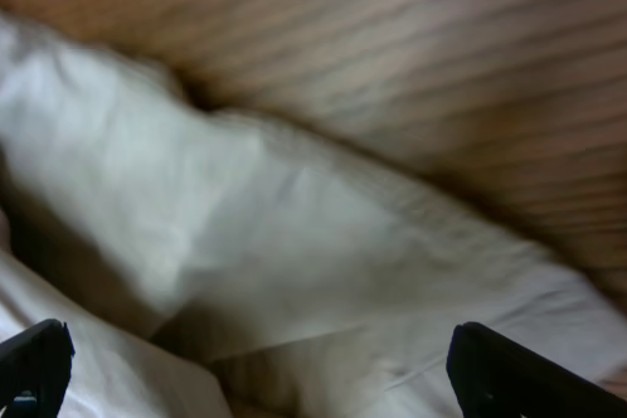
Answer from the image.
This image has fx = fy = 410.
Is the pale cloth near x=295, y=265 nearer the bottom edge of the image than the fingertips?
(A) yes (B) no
B
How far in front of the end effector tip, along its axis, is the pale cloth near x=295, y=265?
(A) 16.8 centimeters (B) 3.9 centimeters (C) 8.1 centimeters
C
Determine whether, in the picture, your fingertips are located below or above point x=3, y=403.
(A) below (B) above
B
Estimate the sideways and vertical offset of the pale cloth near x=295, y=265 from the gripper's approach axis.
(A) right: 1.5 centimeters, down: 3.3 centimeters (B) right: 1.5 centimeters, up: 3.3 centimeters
A
